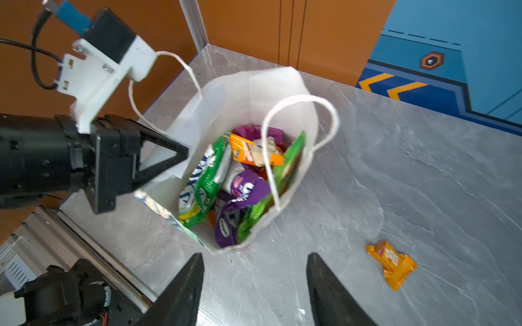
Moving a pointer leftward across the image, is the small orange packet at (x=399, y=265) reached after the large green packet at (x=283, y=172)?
no
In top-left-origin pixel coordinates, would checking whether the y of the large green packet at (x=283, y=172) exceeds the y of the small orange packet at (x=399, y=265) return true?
no
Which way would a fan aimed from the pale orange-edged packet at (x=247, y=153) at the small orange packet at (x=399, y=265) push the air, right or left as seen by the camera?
right
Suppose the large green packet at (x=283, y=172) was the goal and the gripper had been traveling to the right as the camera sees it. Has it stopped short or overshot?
stopped short
